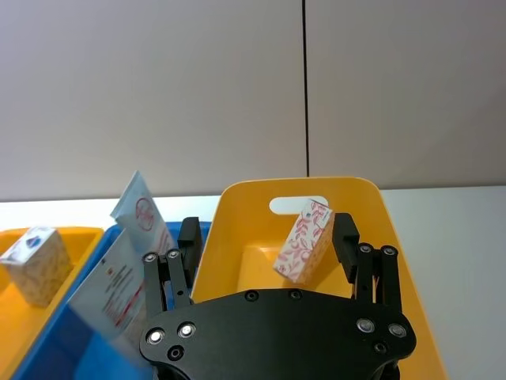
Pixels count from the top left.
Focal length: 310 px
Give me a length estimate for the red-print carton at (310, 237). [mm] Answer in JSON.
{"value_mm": 98}
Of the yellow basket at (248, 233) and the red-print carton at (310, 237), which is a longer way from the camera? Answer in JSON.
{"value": "yellow basket"}
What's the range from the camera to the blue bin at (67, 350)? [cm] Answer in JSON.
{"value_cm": 35}
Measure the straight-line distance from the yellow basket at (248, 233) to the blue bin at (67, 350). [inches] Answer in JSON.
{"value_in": 10}
